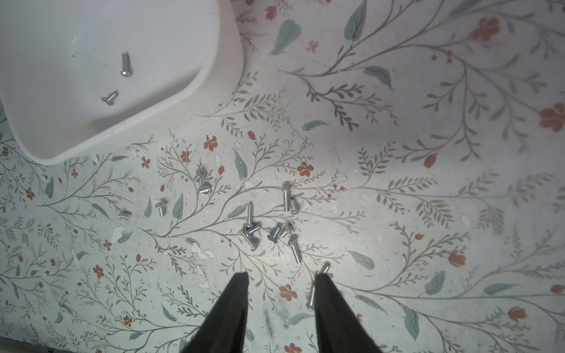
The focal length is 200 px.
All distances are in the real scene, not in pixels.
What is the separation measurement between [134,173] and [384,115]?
0.943 feet

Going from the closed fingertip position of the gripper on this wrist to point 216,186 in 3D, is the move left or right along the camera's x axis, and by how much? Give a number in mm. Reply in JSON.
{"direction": "left", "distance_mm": 71}

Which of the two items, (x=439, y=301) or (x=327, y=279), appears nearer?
(x=327, y=279)

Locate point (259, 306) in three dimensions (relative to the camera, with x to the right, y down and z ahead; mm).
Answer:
(-22, 139, 221)

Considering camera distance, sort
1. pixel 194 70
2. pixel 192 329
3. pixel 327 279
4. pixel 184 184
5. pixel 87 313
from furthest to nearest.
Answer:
pixel 87 313 > pixel 192 329 > pixel 184 184 > pixel 194 70 > pixel 327 279

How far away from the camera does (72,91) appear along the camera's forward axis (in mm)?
244

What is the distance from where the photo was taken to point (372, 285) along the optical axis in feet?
0.61

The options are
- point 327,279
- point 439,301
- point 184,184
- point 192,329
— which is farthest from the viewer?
point 192,329

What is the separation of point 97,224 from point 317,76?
339 millimetres

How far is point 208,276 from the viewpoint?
0.23m

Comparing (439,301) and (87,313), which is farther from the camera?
(87,313)

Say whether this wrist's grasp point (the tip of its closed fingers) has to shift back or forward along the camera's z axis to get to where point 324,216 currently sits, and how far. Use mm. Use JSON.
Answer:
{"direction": "forward", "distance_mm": 95}

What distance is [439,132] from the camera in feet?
0.52

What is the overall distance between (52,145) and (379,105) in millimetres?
333

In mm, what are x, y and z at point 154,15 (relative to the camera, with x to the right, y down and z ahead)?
(-134, -157, 211)

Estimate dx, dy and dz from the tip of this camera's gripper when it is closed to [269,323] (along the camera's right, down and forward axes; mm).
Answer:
(-12, 106, 125)

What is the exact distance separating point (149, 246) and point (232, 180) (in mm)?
150

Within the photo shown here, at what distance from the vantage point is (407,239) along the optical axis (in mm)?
173

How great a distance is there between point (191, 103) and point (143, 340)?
321mm

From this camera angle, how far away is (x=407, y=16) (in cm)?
15.5

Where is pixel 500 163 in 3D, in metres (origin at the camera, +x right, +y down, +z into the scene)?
(0.168, -0.006, 0.150)

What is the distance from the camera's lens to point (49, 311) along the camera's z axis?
0.33m

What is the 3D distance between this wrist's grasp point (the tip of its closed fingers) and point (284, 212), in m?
0.11

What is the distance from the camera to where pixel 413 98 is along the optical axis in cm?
16.0

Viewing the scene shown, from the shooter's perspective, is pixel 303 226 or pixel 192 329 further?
pixel 192 329

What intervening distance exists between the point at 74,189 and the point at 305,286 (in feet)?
1.12

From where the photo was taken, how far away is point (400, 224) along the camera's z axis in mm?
173
